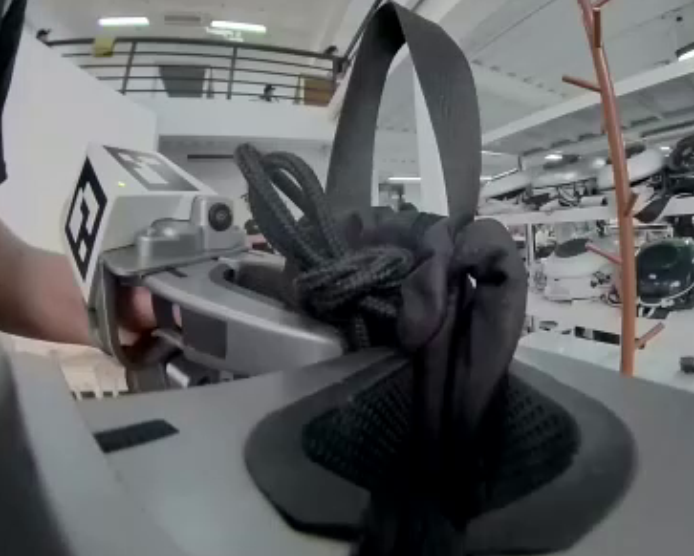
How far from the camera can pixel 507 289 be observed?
0.262 feet

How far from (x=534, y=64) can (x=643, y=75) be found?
85.87 inches

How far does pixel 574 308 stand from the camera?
1.008 m

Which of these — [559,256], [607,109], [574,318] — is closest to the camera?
[607,109]

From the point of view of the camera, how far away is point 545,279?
1140mm

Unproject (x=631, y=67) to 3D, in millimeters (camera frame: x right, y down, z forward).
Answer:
(2850, -2079, 1493)

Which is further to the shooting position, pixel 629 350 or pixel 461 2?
pixel 461 2

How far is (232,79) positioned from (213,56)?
1.603 feet

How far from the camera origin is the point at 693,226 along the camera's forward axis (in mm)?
2388

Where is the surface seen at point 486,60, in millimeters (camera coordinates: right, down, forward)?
(1188, -1992, 1952)

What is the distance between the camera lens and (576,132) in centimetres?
109.8

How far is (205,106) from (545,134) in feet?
13.466

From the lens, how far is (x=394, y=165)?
13.358 ft

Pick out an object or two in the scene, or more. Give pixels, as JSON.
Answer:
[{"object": "braided black cord", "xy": [318, 258]}]

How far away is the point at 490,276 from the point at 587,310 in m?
1.269

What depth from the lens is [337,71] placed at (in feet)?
12.022

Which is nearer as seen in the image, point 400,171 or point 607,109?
point 607,109

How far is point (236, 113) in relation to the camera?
364.1 centimetres
